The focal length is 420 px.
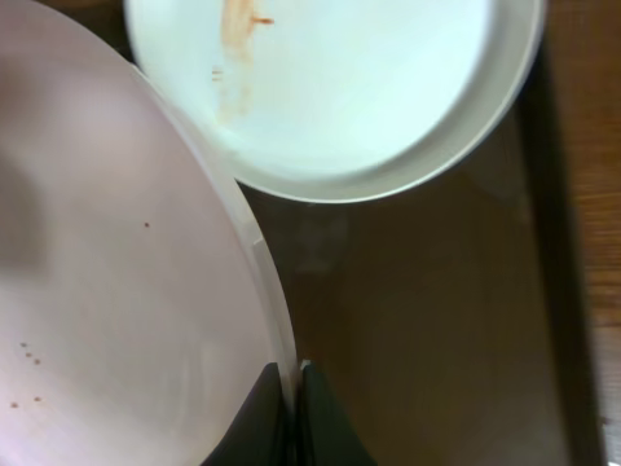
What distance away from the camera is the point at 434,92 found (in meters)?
0.217

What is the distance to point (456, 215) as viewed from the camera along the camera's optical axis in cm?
21.9

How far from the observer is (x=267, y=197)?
219 millimetres

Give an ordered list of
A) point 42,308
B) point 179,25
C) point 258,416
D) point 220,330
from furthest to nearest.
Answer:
point 179,25 > point 42,308 > point 220,330 > point 258,416

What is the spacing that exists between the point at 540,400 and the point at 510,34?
0.179 metres

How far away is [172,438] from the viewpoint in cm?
11.8

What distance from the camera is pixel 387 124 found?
21.7 cm

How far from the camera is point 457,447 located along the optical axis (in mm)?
210

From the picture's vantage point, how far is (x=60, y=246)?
11.8cm

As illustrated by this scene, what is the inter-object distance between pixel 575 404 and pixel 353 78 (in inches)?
7.73

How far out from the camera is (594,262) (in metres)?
0.218

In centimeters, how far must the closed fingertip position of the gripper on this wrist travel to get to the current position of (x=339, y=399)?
12.7

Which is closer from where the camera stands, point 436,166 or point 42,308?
point 42,308

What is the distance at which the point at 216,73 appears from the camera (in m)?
0.209

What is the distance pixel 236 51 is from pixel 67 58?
12.1 centimetres

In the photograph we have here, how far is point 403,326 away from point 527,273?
69 millimetres

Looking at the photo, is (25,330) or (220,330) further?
(25,330)

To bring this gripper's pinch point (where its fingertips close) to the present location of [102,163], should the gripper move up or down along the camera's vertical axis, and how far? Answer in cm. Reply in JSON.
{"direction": "up", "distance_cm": 5.2}

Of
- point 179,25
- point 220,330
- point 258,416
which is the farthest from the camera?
point 179,25

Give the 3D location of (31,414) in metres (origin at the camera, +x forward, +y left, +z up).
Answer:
(0.133, 0.092, -0.060)

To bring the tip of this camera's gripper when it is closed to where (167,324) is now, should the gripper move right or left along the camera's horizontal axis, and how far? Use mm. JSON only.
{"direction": "left", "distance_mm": 33}

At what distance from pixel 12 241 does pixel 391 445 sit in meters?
0.187

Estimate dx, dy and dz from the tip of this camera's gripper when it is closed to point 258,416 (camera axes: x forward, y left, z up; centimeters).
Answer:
(-2.6, 0.4, 0.4)

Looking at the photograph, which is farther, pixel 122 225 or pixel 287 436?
pixel 122 225

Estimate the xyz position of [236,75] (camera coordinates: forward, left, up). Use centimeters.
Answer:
(21.0, 3.8, 7.9)

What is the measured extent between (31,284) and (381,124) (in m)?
0.168

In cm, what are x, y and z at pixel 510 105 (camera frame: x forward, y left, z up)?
(22.4, -10.5, 6.7)
